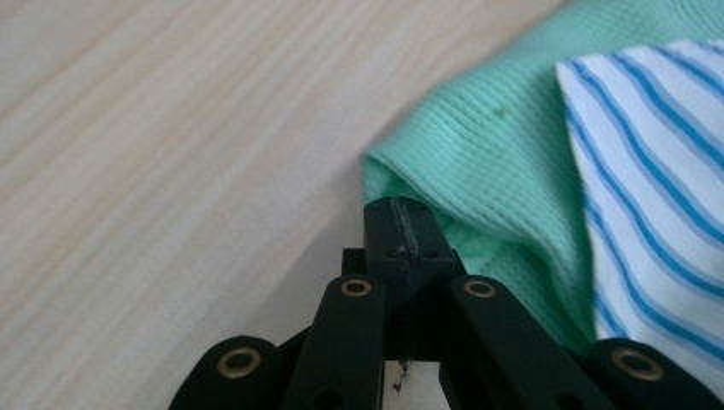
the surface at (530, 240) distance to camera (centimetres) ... 11.1
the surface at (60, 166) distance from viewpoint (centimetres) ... 12.1
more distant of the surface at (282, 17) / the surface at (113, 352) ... surface at (282, 17)
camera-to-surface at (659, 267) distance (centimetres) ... 11.7
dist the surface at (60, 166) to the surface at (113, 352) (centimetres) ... 6.4
